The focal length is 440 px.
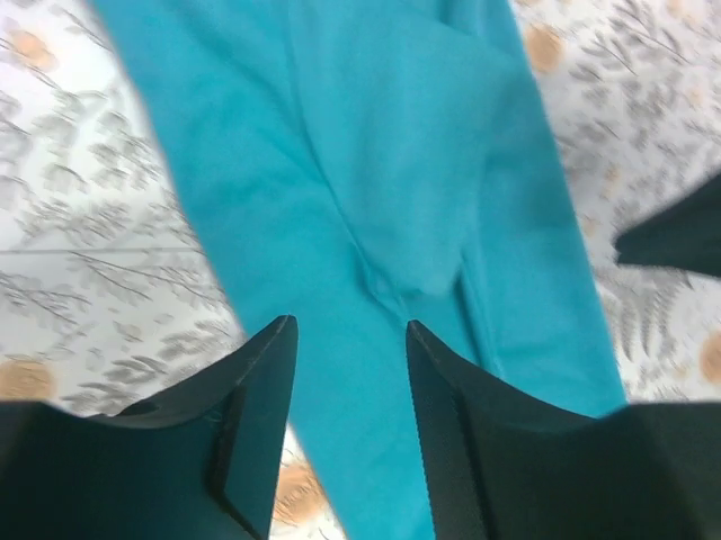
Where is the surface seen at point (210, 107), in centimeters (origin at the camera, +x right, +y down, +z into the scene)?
(-7.2, -8.5, 22.4)

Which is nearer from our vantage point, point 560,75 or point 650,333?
point 560,75

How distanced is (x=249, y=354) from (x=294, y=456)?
179mm

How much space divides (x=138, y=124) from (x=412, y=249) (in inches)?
6.11

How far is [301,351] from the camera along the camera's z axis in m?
0.25

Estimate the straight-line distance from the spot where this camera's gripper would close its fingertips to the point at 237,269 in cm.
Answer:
10.9

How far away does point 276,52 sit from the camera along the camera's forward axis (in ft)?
0.75

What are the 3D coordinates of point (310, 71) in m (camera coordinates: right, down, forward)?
(-0.022, -0.108, 0.233)

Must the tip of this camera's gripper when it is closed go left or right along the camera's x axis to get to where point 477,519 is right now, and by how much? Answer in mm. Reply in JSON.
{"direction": "right", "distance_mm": 21}

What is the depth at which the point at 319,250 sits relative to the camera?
0.804 feet

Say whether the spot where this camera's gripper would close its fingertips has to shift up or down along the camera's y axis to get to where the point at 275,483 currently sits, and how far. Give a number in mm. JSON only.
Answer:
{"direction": "down", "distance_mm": 40}

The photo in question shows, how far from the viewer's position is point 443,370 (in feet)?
0.32

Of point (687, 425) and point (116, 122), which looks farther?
point (116, 122)

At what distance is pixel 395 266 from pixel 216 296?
10.0 centimetres

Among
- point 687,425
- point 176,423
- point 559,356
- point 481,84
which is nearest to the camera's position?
point 687,425

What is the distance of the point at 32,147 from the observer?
203mm

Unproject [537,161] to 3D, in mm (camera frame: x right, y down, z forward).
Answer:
(121, -73, 286)

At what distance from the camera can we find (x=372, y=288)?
0.841 feet

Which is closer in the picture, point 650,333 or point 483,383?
point 483,383

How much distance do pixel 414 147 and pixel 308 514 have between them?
0.23 m

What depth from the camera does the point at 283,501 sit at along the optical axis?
263 mm

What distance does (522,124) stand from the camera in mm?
277

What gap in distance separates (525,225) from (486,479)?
254 mm

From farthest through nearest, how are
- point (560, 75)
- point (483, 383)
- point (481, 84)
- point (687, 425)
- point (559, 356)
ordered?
point (559, 356), point (560, 75), point (481, 84), point (483, 383), point (687, 425)

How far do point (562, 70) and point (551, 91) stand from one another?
17 mm

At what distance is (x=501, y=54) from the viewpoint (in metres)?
0.26

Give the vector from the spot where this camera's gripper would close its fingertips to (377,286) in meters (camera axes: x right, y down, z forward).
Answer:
(0.017, -0.011, 0.107)
